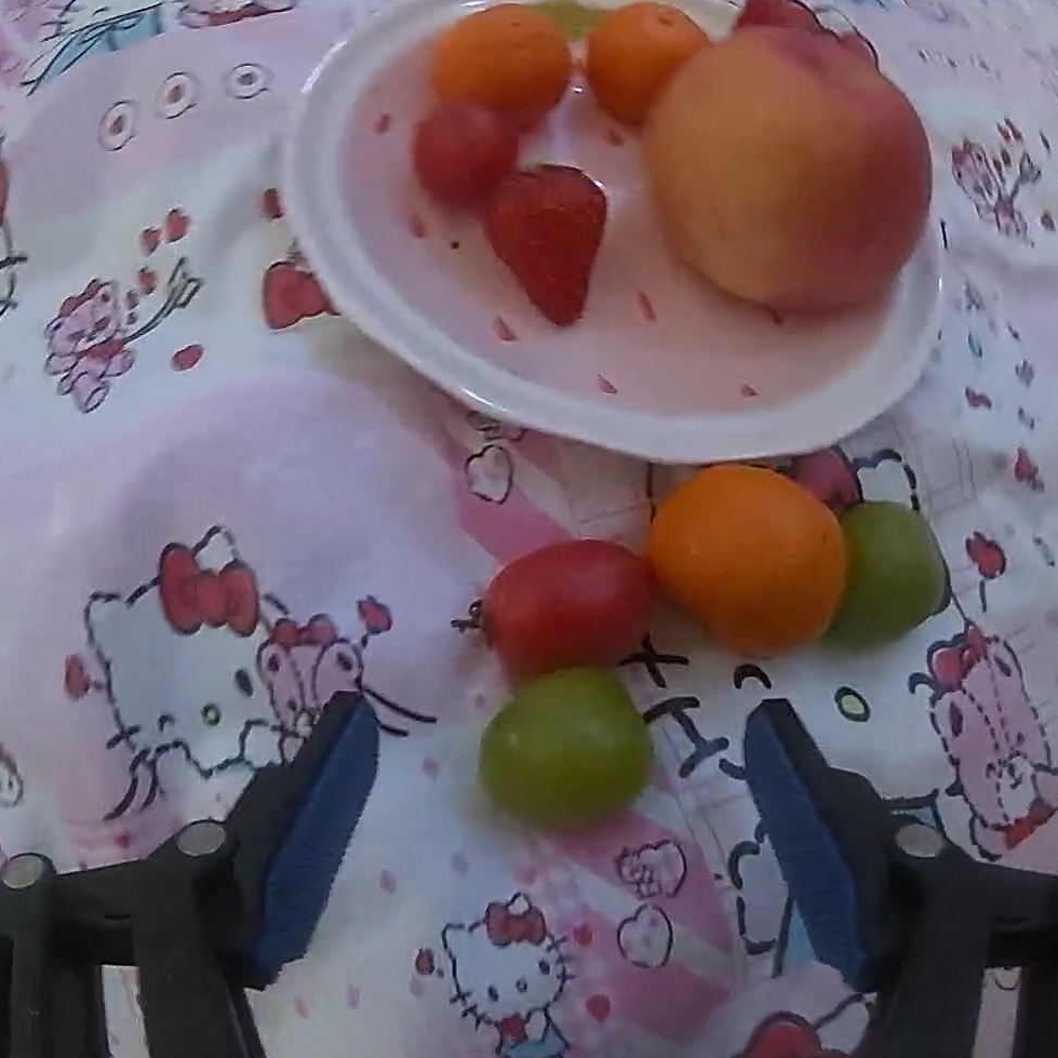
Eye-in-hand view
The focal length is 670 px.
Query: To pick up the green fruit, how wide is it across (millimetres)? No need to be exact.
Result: 33 mm
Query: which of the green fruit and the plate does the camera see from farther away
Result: the plate
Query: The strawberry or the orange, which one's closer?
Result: the orange
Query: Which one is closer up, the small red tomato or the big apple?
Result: the big apple
